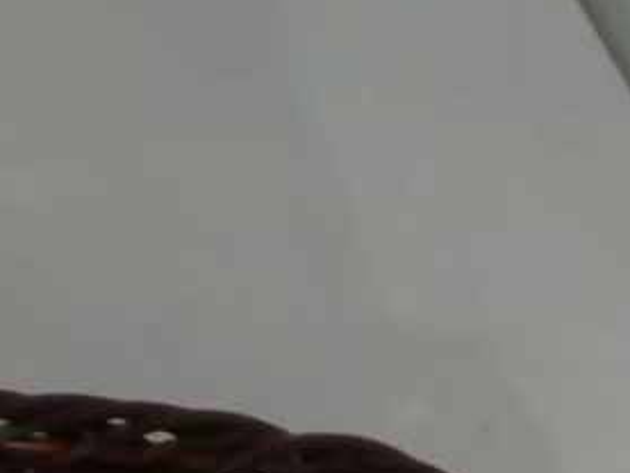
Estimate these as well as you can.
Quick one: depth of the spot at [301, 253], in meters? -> 0.37 meters.
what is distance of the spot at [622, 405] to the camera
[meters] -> 0.38 meters.
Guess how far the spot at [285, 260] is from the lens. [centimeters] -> 37 centimeters.
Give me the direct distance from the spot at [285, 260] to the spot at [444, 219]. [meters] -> 0.05 meters.
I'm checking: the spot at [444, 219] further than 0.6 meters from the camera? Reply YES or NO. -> NO.
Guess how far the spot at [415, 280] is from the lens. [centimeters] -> 38 centimeters.
